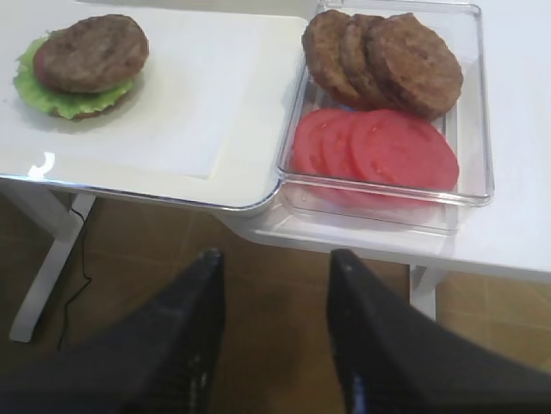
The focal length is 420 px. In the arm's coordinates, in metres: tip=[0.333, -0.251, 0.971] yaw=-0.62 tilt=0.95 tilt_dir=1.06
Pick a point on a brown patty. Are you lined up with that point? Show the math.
Brown patty: pixel (416, 69)
Going straight down, the gripper lands at: (312, 371)
Gap right in the picture: about 0.089 m
Gap up in the picture: about 0.205 m
Picture right, in the arm's axes = (cos(yaw), sin(yaw)) = (cos(-0.62), sin(-0.62)) = (0.814, -0.581)
Picture up, in the arm's axes = (-sin(yaw), cos(yaw)) = (0.581, 0.814)
Move = gap right * picture right + gap up * picture up = 0.089 * (0.814, -0.581) + 0.205 * (0.581, 0.814) = (0.192, 0.115) m
Goal = tip + move = (0.333, -0.251) + (0.192, 0.115) = (0.525, -0.136) m
Distance to move = sqrt(0.192^2 + 0.115^2) = 0.224 m
Lined up (within 0.02 m)? 0.224 >= 0.02, so no
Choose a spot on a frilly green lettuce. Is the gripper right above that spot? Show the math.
Frilly green lettuce: pixel (67, 105)
Going straight down, the gripper lands at: (312, 371)
Gap right in the picture: about -0.196 m
Gap up in the picture: about 0.211 m
Picture right, in the arm's axes = (cos(yaw), sin(yaw)) = (cos(-0.62), sin(-0.62)) = (0.814, -0.581)
Picture up, in the arm's axes = (-sin(yaw), cos(yaw)) = (0.581, 0.814)
Move = gap right * picture right + gap up * picture up = -0.196 * (0.814, -0.581) + 0.211 * (0.581, 0.814) = (-0.037, 0.286) m
Goal = tip + move = (0.333, -0.251) + (-0.037, 0.286) = (0.296, 0.035) m
Distance to move = sqrt((-0.037)^2 + 0.286^2) = 0.288 m
Lined up (within 0.02 m)? 0.288 >= 0.02, so no
